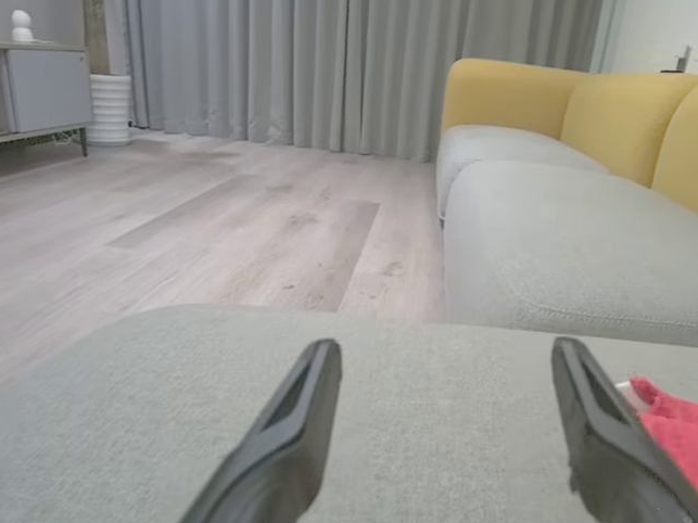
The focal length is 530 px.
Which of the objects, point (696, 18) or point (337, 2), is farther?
point (337, 2)

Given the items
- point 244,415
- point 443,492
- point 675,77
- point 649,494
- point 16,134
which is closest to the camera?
point 649,494

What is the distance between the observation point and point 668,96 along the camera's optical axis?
152.4 cm

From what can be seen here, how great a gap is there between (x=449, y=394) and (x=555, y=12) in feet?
12.072

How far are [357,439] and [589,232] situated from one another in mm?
640

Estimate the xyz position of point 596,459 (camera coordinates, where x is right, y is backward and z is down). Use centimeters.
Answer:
(3.7, -7.2, 3.0)

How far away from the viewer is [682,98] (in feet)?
4.825

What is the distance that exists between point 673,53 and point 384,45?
74.15 inches

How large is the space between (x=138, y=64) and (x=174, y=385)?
3888 millimetres

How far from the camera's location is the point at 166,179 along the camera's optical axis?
100.93 inches

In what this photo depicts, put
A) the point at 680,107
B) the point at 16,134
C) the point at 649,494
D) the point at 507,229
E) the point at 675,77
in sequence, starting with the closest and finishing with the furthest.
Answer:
the point at 649,494
the point at 507,229
the point at 680,107
the point at 675,77
the point at 16,134

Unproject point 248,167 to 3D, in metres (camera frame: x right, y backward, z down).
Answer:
(-0.513, -2.970, -0.485)

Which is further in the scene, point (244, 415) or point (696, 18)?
point (696, 18)

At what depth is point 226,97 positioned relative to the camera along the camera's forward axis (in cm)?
379.1

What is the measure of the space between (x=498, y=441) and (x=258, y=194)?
87.73 inches

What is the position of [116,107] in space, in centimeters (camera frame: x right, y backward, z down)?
(-121.5, -314.4, -80.8)

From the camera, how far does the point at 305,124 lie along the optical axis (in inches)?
148.80

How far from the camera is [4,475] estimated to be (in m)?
0.275

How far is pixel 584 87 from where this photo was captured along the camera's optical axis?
240.2 cm

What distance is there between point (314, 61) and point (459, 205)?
2.693m

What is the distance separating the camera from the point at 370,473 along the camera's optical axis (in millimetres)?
259

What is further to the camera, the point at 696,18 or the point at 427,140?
the point at 427,140

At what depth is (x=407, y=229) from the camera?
206.8cm
